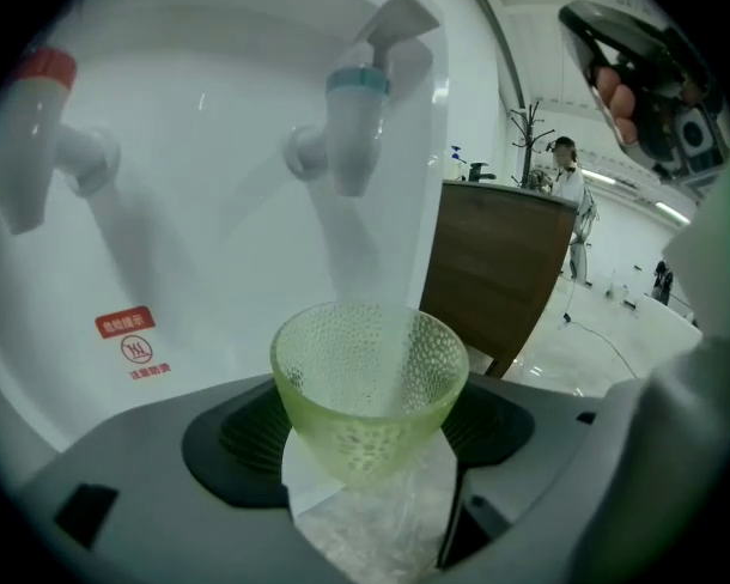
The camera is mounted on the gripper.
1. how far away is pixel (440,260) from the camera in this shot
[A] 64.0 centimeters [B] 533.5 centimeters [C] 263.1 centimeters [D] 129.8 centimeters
A
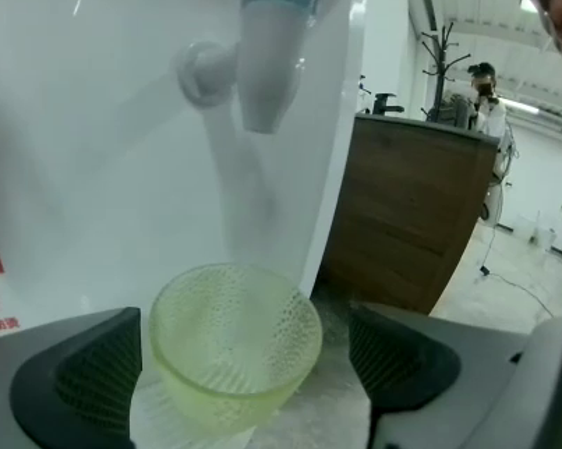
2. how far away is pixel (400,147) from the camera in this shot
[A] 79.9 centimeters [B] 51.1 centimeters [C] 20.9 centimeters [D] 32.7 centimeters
B
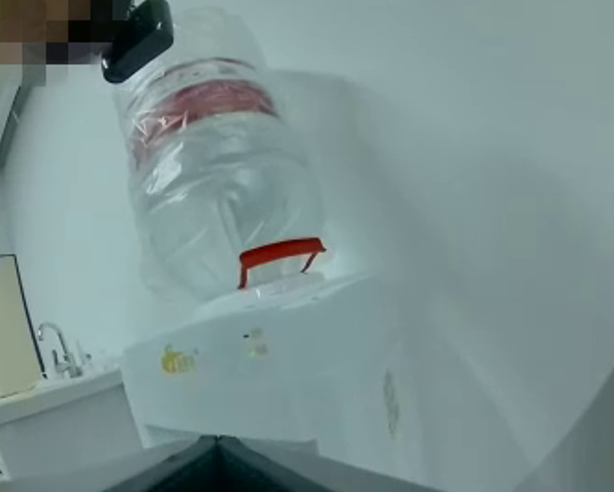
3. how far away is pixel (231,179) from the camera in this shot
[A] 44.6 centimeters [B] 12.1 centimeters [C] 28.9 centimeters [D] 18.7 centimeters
C
